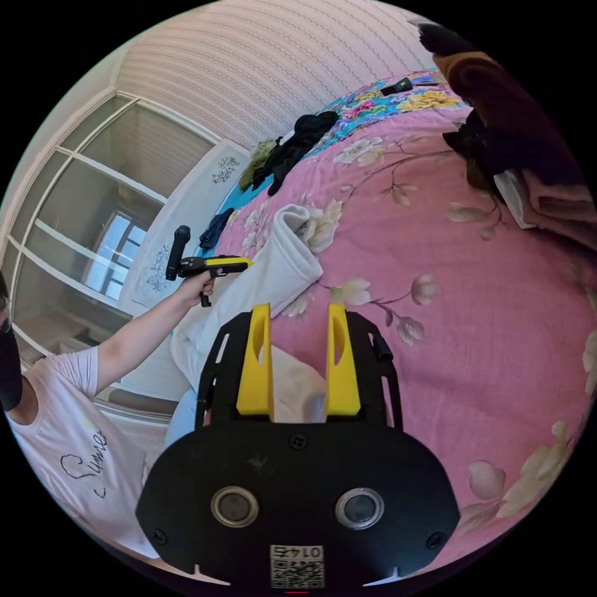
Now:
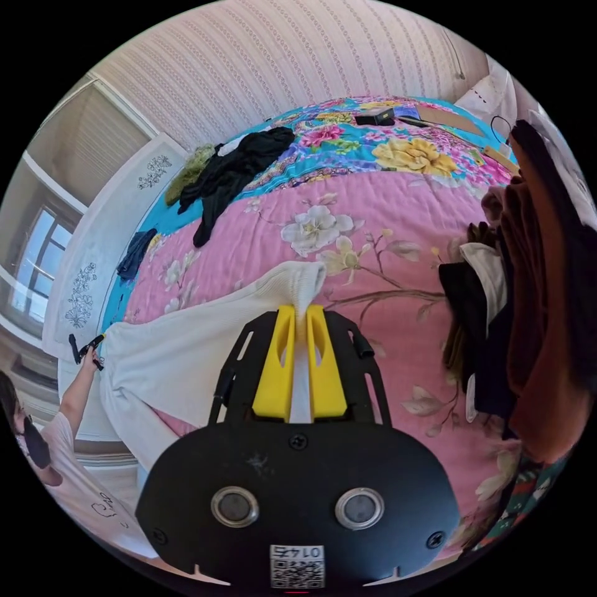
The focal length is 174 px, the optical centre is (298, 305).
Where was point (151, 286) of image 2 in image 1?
[231, 237]
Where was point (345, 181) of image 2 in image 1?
[376, 126]
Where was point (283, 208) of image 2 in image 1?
[334, 151]
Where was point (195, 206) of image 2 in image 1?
[266, 180]
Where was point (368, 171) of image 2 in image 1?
[392, 116]
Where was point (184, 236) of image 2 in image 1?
[260, 197]
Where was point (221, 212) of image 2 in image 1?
[289, 170]
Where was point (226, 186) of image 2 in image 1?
[290, 157]
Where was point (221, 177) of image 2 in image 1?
[285, 152]
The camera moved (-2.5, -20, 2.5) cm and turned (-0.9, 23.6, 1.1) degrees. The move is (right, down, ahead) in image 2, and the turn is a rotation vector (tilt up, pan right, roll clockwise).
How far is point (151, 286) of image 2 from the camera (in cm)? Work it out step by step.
In image 1: (231, 237)
Lens distortion: too large to triangulate
Estimated depth ≈ 42.3 cm
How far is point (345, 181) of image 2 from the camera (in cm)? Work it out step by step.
In image 1: (376, 126)
Lens distortion: too large to triangulate
Estimated depth ≈ 27.0 cm
